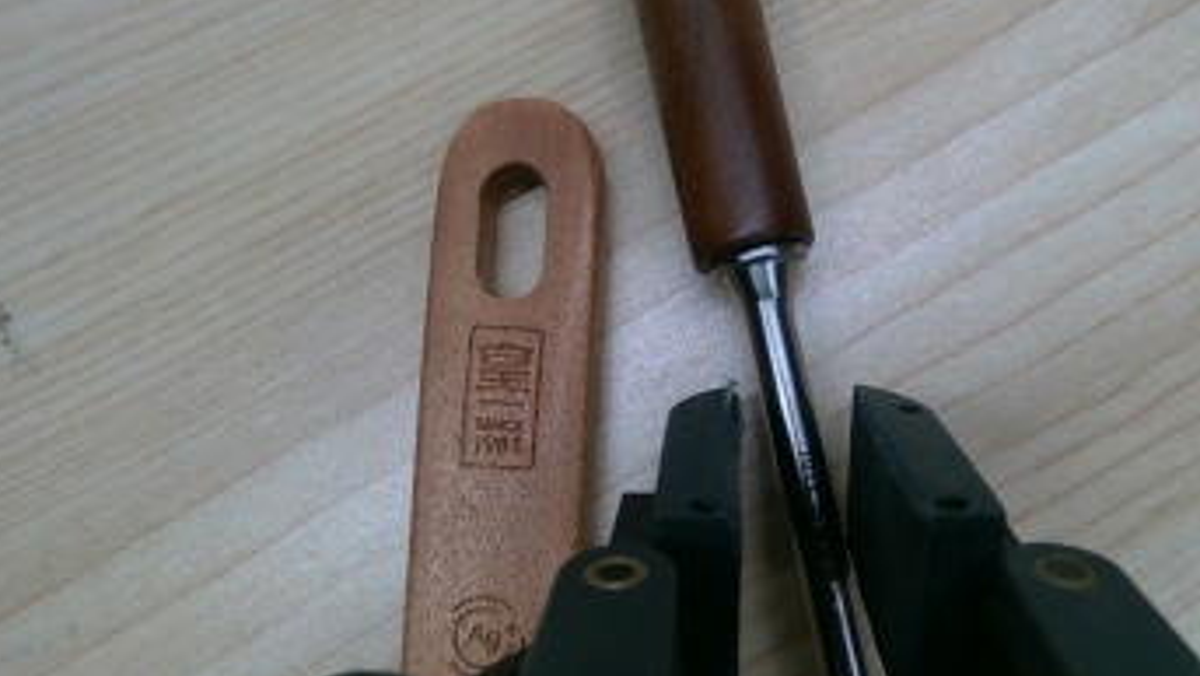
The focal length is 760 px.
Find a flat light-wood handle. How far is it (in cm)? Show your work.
Position in the image: (498, 394)
Edges: (421, 392), (588, 404)
Span in pixels = √((588 - 421)² + (404 - 392)²) = 167 px
Physical span ≈ 2.4 cm
Distance = focal length × physical span / span in pixels = 760 × 2.4 / 167 = 10.9 cm
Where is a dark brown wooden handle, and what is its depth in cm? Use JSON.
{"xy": [725, 131], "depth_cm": 10.3}
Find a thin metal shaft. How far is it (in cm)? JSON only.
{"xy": [809, 499], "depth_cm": 9.0}
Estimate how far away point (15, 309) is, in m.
0.121
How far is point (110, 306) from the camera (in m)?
0.120
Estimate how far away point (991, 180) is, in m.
0.117
